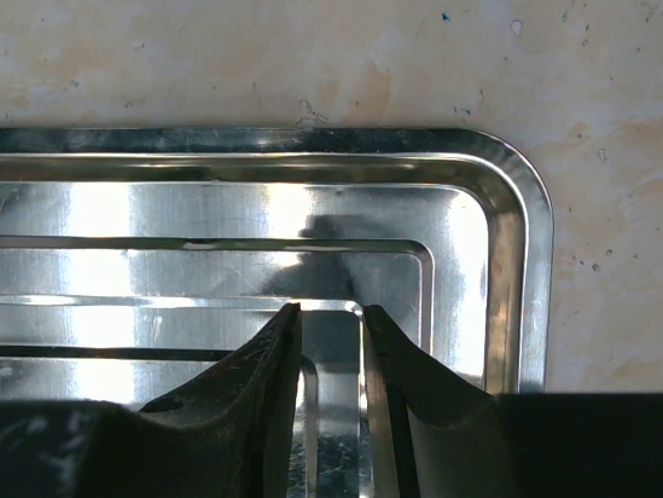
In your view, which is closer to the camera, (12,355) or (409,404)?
(409,404)

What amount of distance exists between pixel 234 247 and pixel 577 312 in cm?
13.4

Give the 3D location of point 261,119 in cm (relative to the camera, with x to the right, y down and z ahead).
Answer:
(-2.6, -4.8, 17.7)

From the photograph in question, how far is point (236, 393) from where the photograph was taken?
81 mm

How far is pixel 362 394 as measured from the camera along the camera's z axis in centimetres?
18.5

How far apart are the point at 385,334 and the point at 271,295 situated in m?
0.078

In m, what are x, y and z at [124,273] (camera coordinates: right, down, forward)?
(-0.080, 0.010, 0.185)

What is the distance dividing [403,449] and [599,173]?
0.150 m

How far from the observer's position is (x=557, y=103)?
171 mm

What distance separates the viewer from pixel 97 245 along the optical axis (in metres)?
0.184

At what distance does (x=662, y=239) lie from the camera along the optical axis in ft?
0.570

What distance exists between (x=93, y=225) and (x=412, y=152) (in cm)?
12.4

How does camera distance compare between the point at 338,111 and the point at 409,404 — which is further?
the point at 338,111

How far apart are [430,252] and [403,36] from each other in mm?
79

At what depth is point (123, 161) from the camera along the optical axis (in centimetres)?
17.4

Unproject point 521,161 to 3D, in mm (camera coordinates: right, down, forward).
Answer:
(66, -31, 163)

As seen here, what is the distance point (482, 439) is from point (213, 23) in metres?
0.177

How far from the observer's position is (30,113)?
182 mm

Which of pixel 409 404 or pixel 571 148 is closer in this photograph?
pixel 409 404

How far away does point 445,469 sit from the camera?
0.049 m

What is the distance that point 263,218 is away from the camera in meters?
0.180
